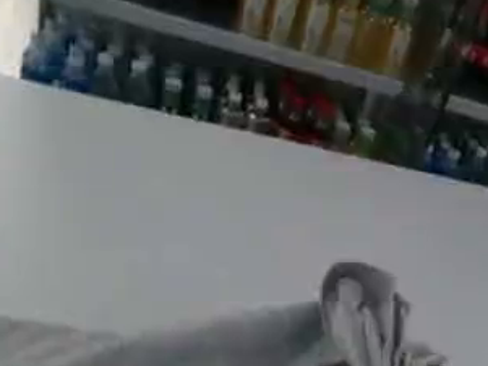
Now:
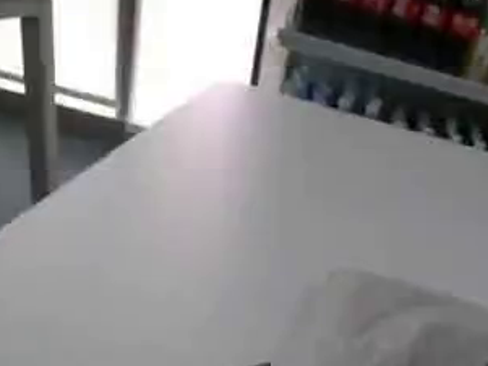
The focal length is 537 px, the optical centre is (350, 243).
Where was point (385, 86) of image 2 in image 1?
[154, 40]
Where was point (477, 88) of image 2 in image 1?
[251, 43]
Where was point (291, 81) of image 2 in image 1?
[40, 36]
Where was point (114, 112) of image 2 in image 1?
out of view
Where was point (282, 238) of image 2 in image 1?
out of view
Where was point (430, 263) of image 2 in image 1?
[69, 274]
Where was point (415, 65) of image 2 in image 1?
[180, 17]
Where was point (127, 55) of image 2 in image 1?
out of view
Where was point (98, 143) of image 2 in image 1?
out of view
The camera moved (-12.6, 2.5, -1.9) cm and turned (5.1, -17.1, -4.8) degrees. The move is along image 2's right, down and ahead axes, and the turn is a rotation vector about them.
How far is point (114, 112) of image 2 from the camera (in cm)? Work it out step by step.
Same point in image 1: out of view, so can't triangulate
Depth by eye ≈ 212.4 cm
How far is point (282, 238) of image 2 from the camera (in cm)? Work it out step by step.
Same point in image 1: out of view, so can't triangulate
Depth by eye ≈ 35.5 cm
